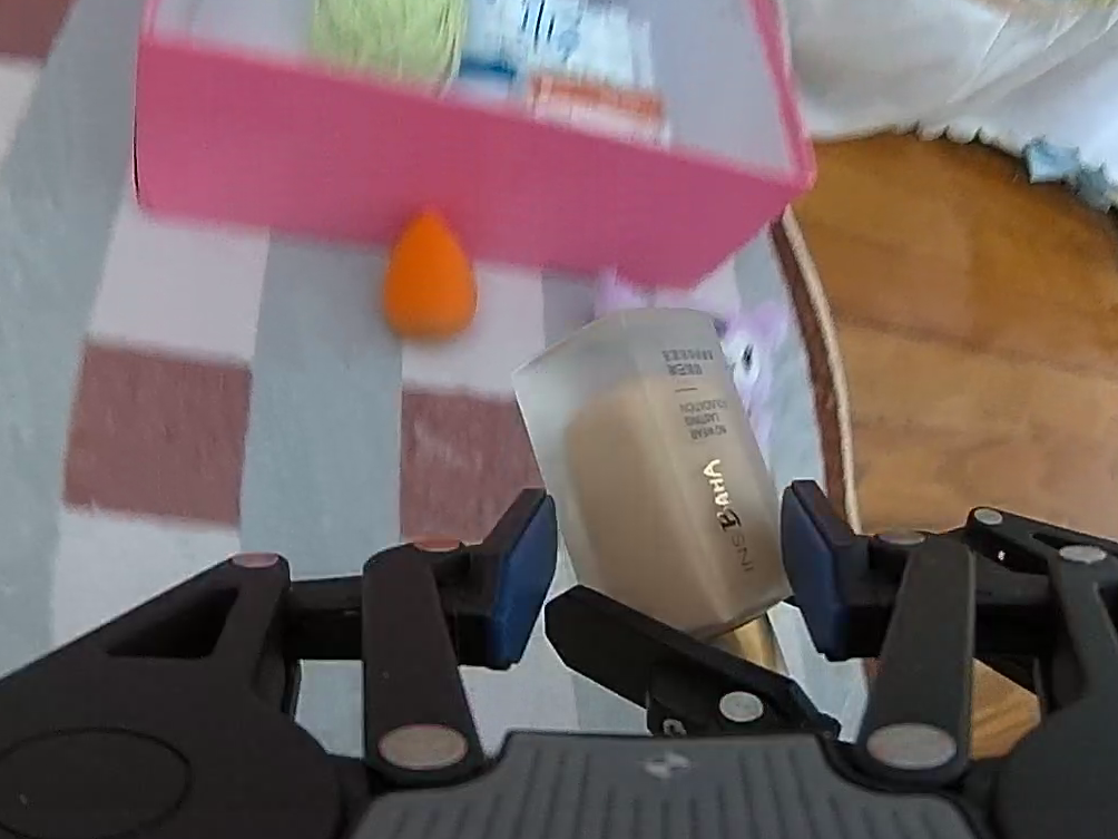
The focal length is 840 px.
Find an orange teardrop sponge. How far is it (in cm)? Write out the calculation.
Pixel: (428, 272)
Endpoints: (429, 212), (429, 342)
Span in the image = 342 − 212 = 130 px
Real span ≈ 5.3 cm
Depth = focal length × real span / span in the image = 840 × 5.3 / 130 = 34.2 cm
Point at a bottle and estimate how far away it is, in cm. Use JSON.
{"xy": [655, 449], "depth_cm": 14.5}
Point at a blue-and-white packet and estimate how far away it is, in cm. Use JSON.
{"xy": [553, 30], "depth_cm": 44.9}
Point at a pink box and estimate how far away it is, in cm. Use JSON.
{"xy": [476, 183], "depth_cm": 32.3}
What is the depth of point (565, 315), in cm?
39.0
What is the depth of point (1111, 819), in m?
0.047
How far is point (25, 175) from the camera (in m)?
0.276
